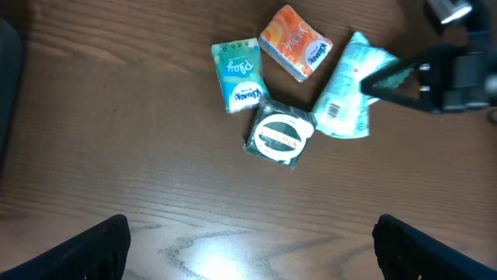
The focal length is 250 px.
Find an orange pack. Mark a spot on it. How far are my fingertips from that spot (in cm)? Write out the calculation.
Where the fingertips would meet: at (248, 230), depth ≈ 9.5 cm
Orange pack: at (299, 47), depth ≈ 28.5 cm
Forward = object depth − fingertip depth = 28.5 − 9.5 = 19.0 cm
Right of the fingertips ≈ 5.6 cm
Down from the fingertips ≈ -13.9 cm
Total distance = √(forward² + right² + down²) = √(19.0² + 5.6² + (-13.9)²) = 24.2 cm
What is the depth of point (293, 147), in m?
0.29
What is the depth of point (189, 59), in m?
0.30
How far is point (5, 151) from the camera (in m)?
0.28
